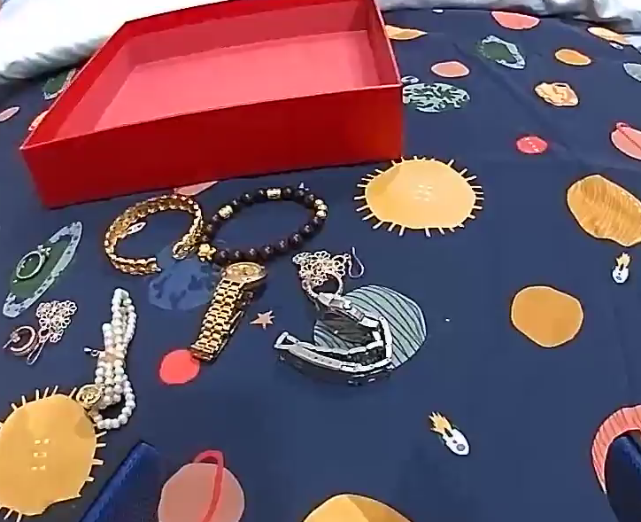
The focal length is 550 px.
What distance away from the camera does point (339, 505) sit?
0.184m

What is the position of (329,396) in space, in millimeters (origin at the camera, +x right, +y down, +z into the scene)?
(3, 55, 220)

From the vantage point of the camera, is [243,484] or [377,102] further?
[377,102]

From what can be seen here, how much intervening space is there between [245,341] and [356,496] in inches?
3.54

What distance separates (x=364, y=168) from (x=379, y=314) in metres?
0.113

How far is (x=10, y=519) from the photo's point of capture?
7.42 inches

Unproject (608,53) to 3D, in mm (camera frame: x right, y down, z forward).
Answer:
(264, -200, 439)

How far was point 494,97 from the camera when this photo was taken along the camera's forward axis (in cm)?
37.9

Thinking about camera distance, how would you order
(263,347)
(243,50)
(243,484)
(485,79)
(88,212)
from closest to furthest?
(243,484), (263,347), (88,212), (485,79), (243,50)

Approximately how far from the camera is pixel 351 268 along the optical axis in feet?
0.886

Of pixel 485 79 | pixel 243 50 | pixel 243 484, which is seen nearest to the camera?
pixel 243 484

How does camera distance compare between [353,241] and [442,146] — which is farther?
[442,146]

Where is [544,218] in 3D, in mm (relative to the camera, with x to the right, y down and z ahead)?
(120, -24, 280)

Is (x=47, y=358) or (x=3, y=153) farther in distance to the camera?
(x=3, y=153)

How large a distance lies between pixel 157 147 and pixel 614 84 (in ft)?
1.172

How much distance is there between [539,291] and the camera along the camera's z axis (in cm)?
24.3

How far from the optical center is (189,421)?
0.218 meters

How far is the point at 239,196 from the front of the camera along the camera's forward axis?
1.049 ft

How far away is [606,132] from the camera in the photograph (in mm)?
339

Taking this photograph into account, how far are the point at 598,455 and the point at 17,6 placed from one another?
0.904m

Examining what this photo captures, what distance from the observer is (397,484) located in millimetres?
187

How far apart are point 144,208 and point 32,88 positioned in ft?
1.118

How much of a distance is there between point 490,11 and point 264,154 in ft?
1.083
